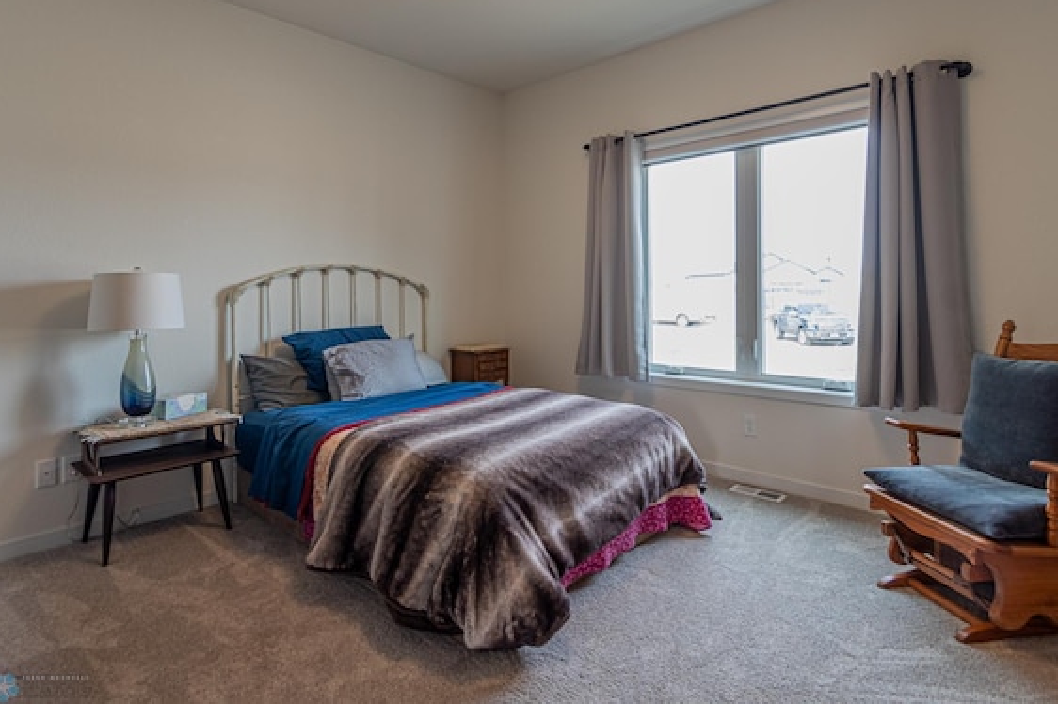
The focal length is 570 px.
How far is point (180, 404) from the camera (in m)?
2.85
